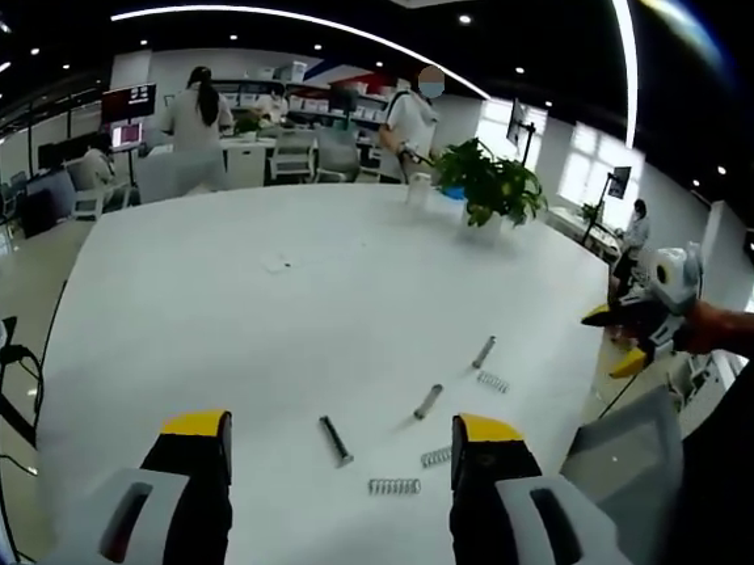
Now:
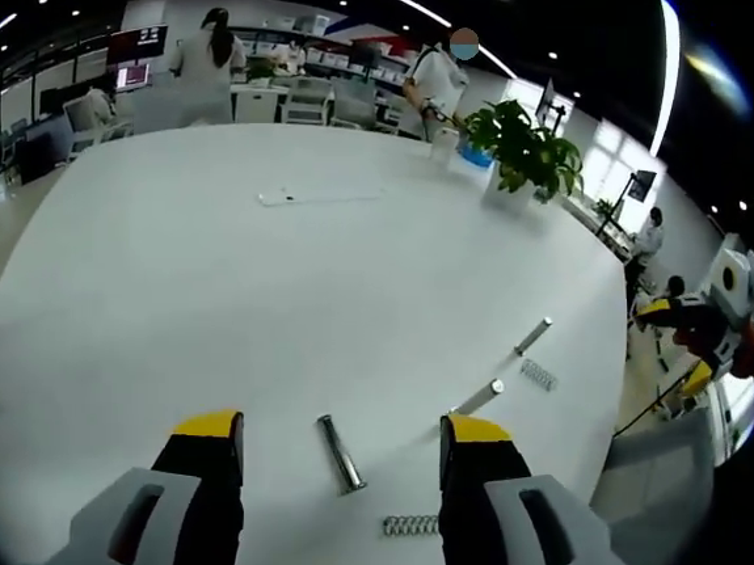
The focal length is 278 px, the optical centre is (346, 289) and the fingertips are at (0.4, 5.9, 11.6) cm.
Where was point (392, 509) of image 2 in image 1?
[377, 474]
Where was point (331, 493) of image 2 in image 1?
[332, 466]
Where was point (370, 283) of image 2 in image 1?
[355, 326]
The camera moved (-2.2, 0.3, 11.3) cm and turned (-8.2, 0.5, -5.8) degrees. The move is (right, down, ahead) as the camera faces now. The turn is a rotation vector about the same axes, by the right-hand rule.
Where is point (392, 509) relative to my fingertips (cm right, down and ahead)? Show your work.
Match in image 1: (377, 474)
Lens distortion: too large to triangulate
Depth by eye ~ 14.7 cm
Right of the camera ~ 3.2 cm
Down from the camera ~ 15.2 cm
Offset = (right, down, depth) - fingertips = (3.2, 15.2, 14.7) - (0.4, 5.9, 11.6) = (2.8, 9.3, 3.1) cm
Is that point where the fingertips would close? no
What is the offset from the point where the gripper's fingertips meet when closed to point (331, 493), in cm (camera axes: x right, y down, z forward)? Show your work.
Match in image 1: (332, 466)
Lens distortion: too large to triangulate
Depth by eye ~ 14.9 cm
Right of the camera ~ -1.1 cm
Down from the camera ~ 13.6 cm
Offset = (right, down, depth) - fingertips = (-1.1, 13.6, 14.9) - (0.4, 5.9, 11.6) = (-1.5, 7.7, 3.3) cm
Is that point where the fingertips would close? no
